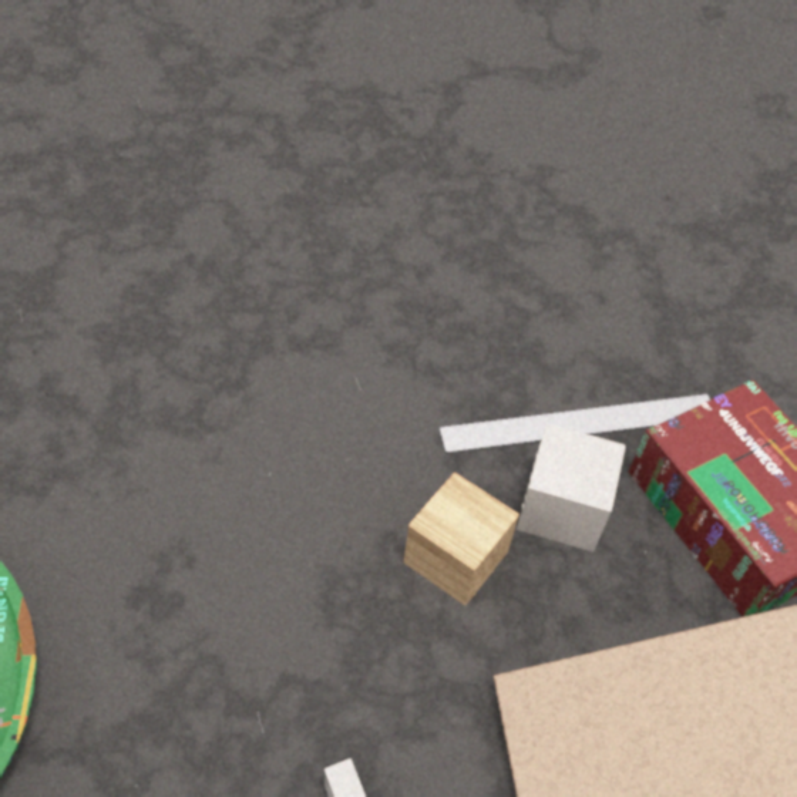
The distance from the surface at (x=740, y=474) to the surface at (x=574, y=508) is 7 centimeters.
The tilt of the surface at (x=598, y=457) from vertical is 90°.
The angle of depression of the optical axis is 53°.
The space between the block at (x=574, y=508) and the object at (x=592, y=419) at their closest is 1 centimeter.
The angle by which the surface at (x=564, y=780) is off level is 19°.
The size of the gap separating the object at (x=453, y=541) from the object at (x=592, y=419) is 3 centimeters.
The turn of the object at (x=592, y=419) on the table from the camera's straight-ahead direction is 74°.
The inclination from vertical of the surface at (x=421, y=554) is 0°.
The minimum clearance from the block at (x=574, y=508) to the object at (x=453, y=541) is 1 centimeter.
